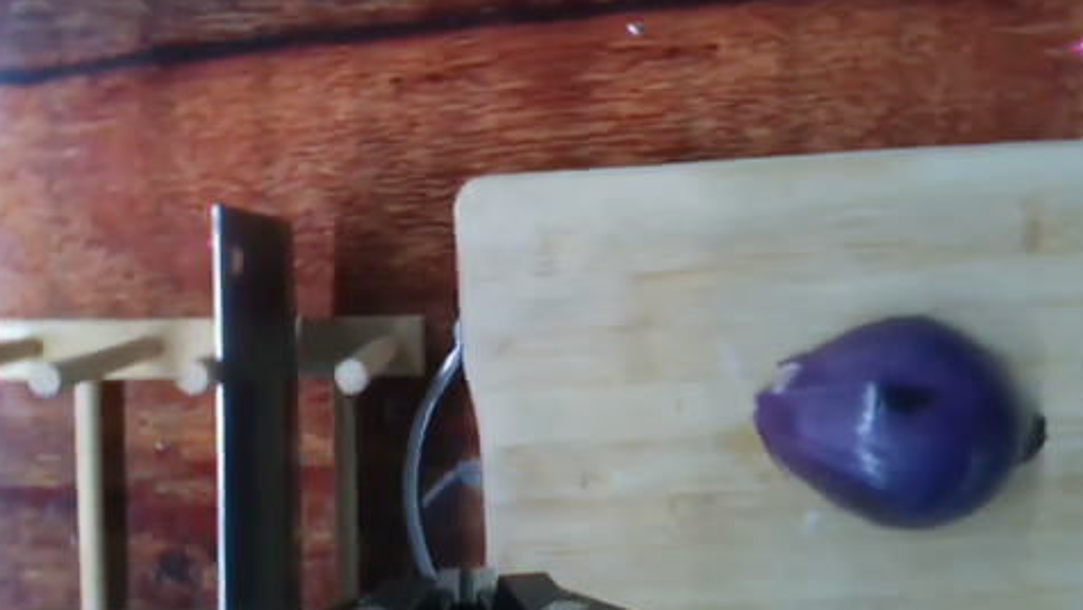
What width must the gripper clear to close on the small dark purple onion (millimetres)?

72

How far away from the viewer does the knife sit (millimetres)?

320

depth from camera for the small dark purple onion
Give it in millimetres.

341

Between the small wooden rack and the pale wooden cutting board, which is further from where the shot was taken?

pale wooden cutting board

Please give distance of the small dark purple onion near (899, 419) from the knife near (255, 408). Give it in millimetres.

210

